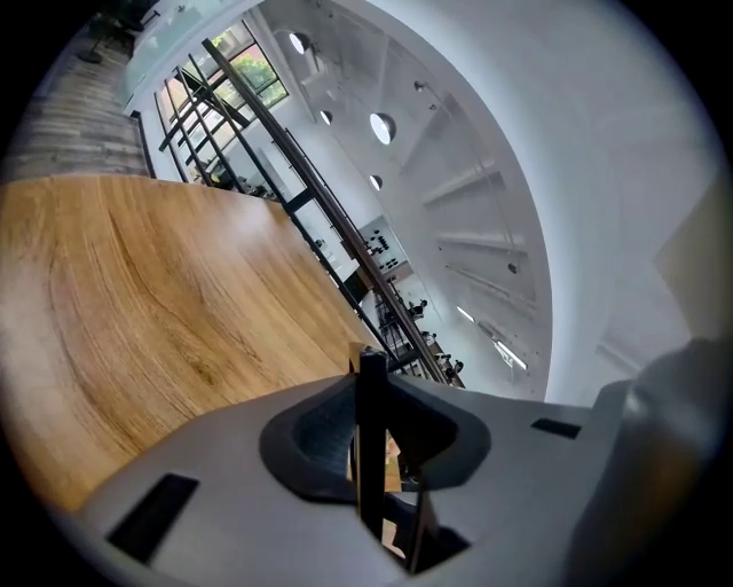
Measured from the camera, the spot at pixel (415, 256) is 568.7cm away.
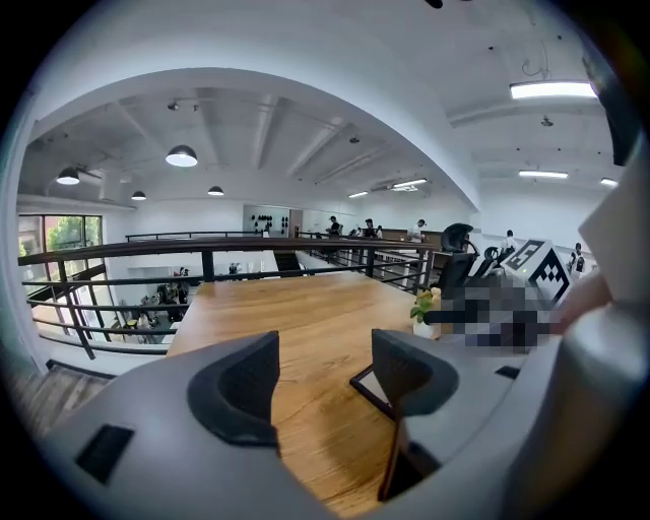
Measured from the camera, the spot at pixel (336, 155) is 395.4cm away.
